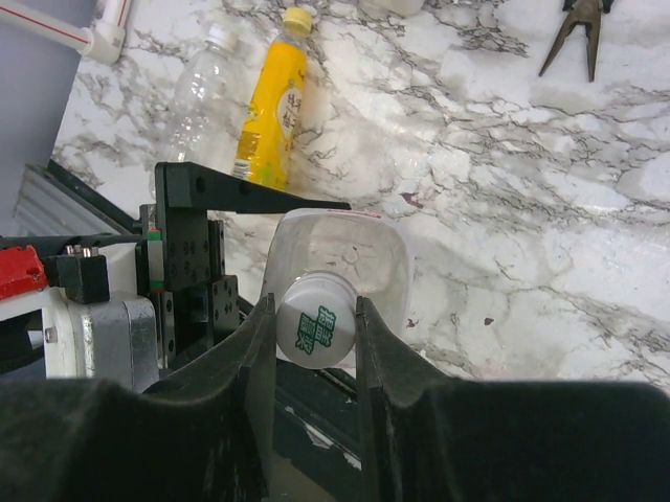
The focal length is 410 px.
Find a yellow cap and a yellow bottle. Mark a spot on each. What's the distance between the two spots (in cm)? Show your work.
Yellow cap: pixel (298, 19), depth ≈ 42.6 cm
Yellow bottle: pixel (274, 105), depth ≈ 40.8 cm
Gap in the image plane ≈ 10.0 cm
Depth gap = 42.6 − 40.8 = 1.8 cm
Straight-line distance = √(gap in the image plane² + depth gap²) = √(10.0² + 1.8²) = 10.2 cm
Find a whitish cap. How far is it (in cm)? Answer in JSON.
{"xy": [314, 333], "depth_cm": 13.9}
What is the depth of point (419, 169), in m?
0.43
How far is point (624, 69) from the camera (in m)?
0.35
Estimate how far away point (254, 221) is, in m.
0.50
